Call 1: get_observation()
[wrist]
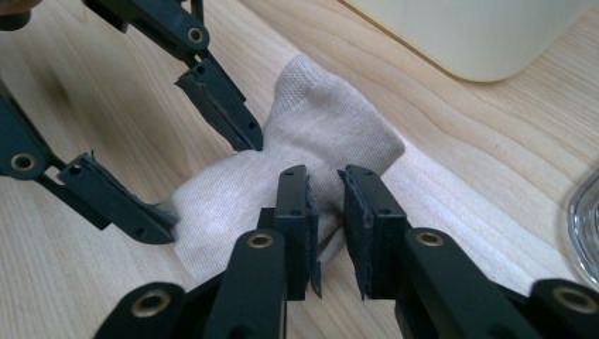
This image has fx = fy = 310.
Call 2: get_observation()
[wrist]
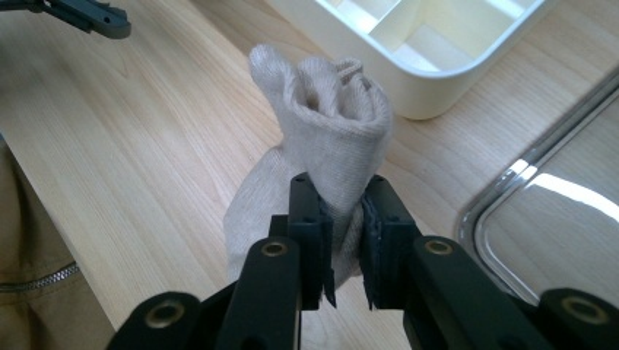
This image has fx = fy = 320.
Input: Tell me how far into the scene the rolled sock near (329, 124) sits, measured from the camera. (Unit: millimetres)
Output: 76 millimetres
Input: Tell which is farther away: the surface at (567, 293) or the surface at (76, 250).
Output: The surface at (76, 250)
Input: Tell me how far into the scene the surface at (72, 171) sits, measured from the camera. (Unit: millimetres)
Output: 265 millimetres
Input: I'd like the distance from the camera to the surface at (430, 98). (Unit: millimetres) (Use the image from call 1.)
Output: 153 millimetres
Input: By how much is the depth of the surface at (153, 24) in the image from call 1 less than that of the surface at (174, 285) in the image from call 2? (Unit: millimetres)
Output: 125 millimetres
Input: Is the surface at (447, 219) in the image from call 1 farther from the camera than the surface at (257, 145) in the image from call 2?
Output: No
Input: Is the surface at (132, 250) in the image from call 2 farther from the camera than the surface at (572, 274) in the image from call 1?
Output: Yes
